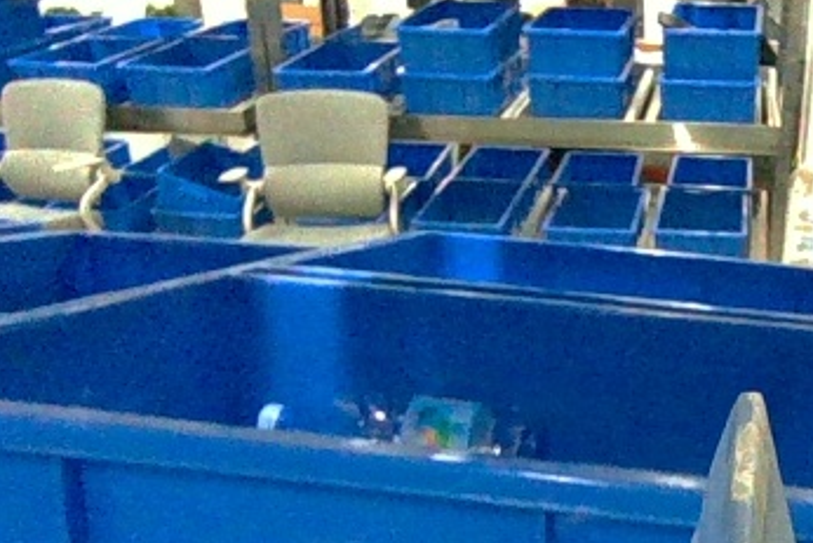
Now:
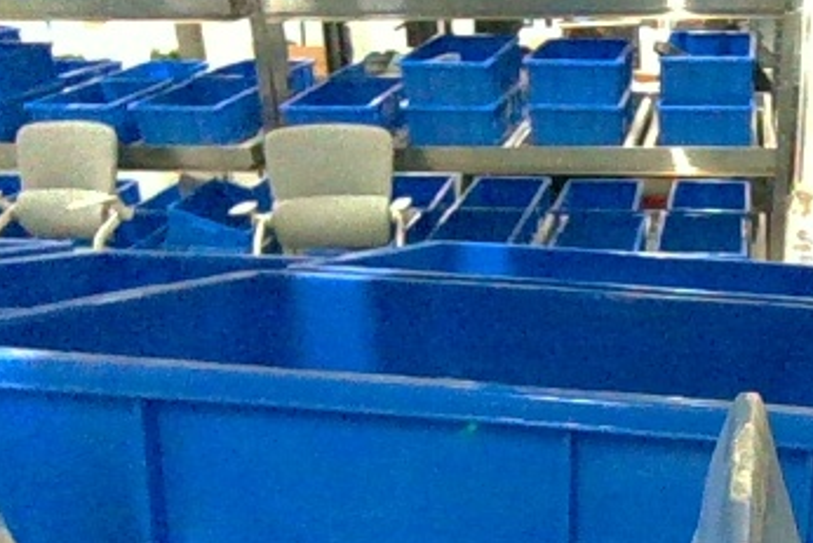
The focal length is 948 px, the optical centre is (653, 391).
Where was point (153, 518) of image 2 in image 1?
out of view
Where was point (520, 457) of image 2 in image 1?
[487, 533]
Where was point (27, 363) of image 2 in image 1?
out of view
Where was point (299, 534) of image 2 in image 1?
out of view
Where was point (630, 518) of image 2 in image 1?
out of view
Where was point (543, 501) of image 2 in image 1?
out of view
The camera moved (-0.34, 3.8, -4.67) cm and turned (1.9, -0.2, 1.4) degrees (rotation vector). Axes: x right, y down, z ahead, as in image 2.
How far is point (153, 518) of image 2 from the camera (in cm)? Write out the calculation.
Match in image 1: out of view, so can't triangulate
Depth ≈ 41.7 cm
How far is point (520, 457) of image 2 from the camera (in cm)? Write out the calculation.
Match in image 1: (487, 533)
Lens distortion: small
Corrected for the turn = (487, 533) rotated by (-1.9, 0.2, -1.4) degrees = (493, 569)
Parallax in y = 569 - 457 = 112 px
Pixels from centre = 569 - 391 = 178 px
Depth = (focal length × move down - pixels from centre × move ahead) / parallax = (948 × 3.8 - 178 × (-4.67)) / 112 = (3602.4 - (-831.26)) / 112 = 4433.66 / 112 = 39.6 cm
